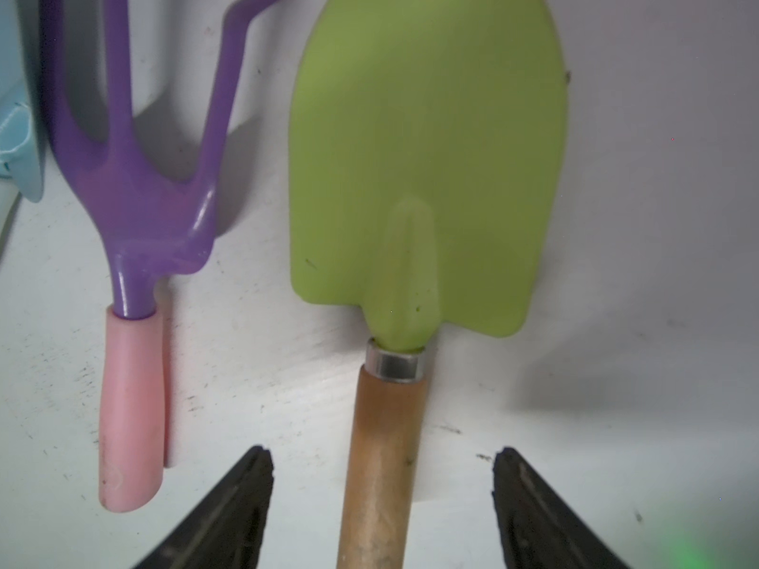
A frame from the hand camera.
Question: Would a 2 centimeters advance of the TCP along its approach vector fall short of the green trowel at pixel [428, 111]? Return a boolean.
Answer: True

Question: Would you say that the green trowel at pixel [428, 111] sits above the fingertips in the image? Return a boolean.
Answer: True

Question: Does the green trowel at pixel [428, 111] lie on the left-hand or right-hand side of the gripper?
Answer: Right

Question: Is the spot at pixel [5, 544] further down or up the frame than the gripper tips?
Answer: Down

